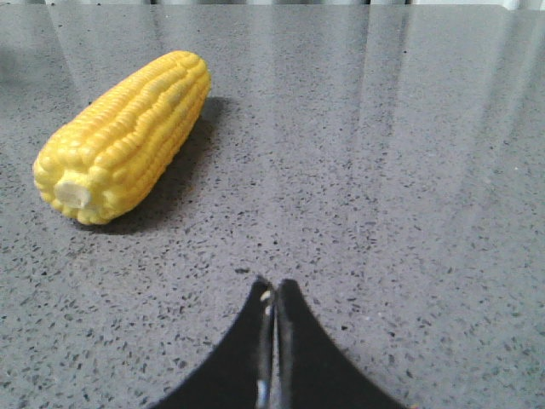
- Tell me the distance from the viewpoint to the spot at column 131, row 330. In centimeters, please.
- Roughly 15.9 cm
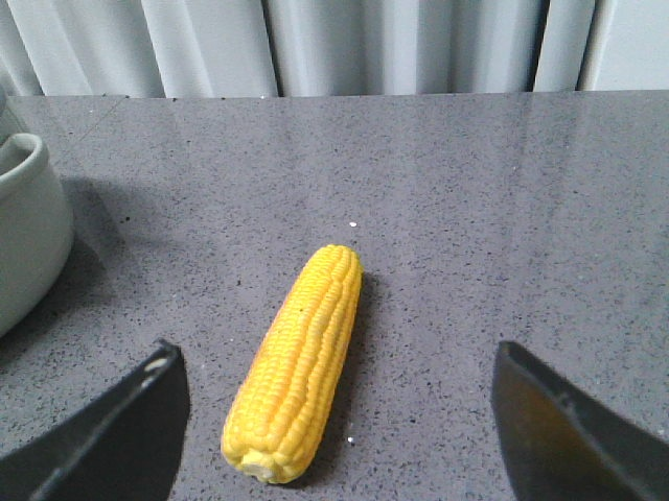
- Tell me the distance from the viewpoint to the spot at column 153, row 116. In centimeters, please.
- Roughly 62.5 cm
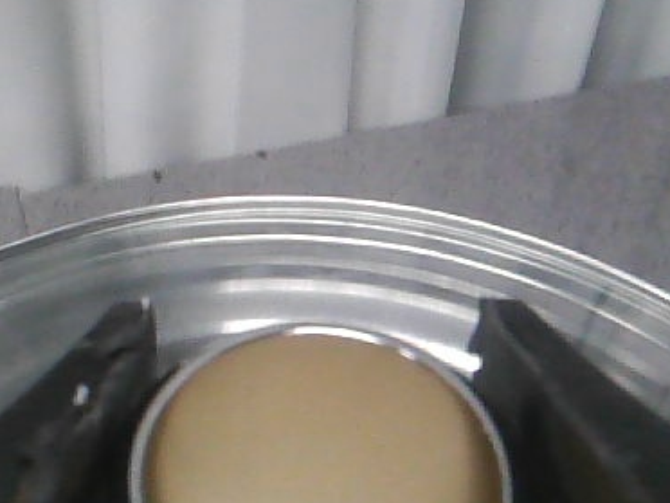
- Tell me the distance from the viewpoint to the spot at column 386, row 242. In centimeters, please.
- Roughly 20.2 cm
